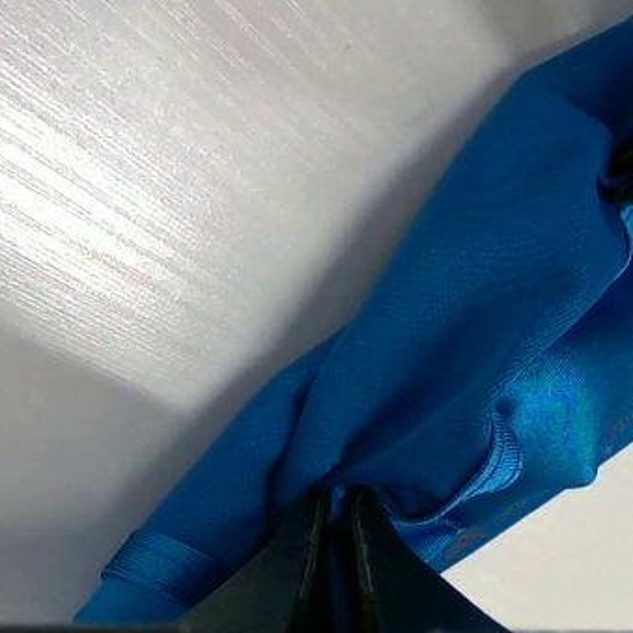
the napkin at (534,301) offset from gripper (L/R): right by 0.04 meters
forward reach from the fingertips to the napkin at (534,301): 0.03 meters
